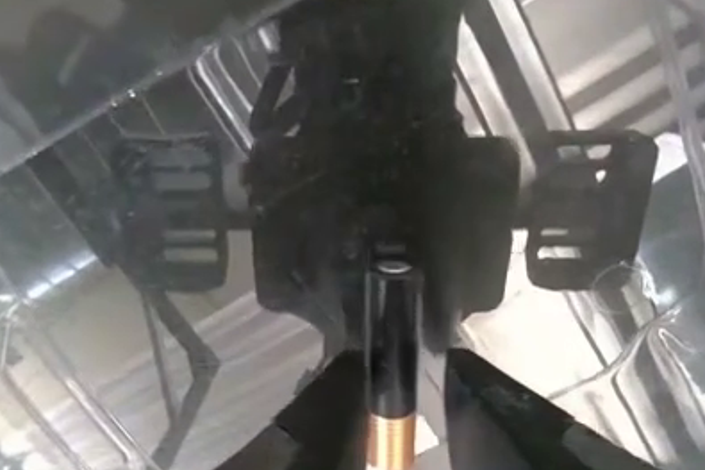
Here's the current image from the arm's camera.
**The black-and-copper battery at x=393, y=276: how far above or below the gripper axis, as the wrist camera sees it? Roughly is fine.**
In the gripper's frame, the black-and-copper battery sits relative to its pointing line, up or down, at 2 cm up.

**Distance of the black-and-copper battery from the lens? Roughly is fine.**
From the lens, the black-and-copper battery is about 10 cm away.

